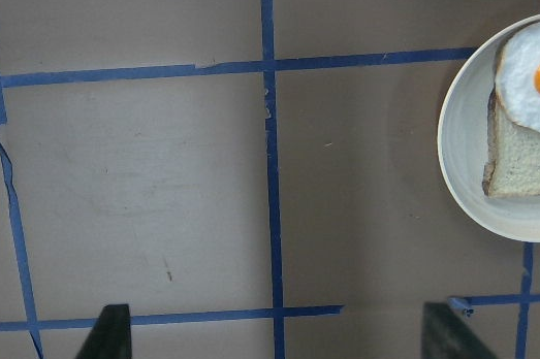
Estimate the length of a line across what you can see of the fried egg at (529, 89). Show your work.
Actual size ≈ 8.3 cm
Endpoints: (529, 26), (529, 127)
Apparent size = 127 - 26 = 101 px
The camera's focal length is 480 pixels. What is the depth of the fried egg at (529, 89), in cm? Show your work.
Distance from the camera = focal length × actual size / apparent size = 480 × 8.3 / 101 = 39.4 cm
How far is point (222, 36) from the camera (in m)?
0.413
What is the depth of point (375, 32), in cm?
41.3
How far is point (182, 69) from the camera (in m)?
0.419
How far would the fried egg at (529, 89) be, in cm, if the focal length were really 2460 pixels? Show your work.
Distance from the camera = focal length × actual size / apparent size = 2460 × 8.3 / 101 = 202.2 cm
